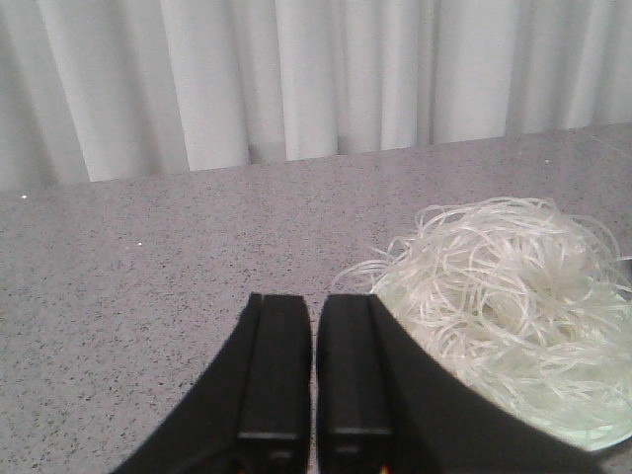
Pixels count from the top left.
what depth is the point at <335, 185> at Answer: 0.573 metres
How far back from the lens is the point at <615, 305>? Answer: 0.304 metres
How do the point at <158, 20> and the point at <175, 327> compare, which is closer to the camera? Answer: the point at <175, 327>
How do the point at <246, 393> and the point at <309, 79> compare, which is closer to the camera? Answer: the point at <246, 393>
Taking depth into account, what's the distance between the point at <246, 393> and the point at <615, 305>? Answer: 0.302 metres
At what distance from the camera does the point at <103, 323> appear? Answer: 0.384 metres
